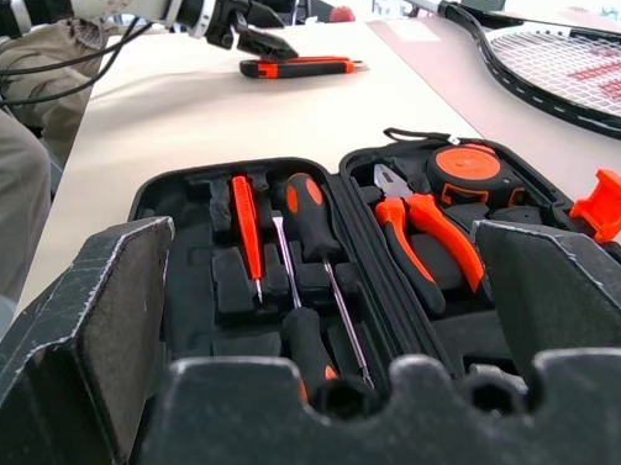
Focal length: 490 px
How far off is pixel <40, 307> from whoever took this picture (metres)? Round it. Return JSON.
Answer: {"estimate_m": 0.06}
What is the distance between the camera and pixel <220, 322> (metres)? Round it. Return JSON.
Answer: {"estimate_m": 0.27}
Looking at this photo, what's the depth of pixel <415, 156> (metres)? Round it. Return JSON.
Answer: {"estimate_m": 0.38}
For this image, determine the depth of pixel <526, 296>. [metres] Round it. Return JSON.
Answer: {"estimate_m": 0.08}
Checking: how far is pixel <40, 307> from pixel <162, 143> (metres)? Round it. Return JSON.
Answer: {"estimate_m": 0.41}
At what distance from the camera does pixel <315, 70> appear (metres)? Round it. Return JSON.
Answer: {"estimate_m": 0.58}
Which one is less deep in the scene, pixel <161, 269> or pixel <162, 143>? Return JSON.
Answer: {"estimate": "pixel <161, 269>"}
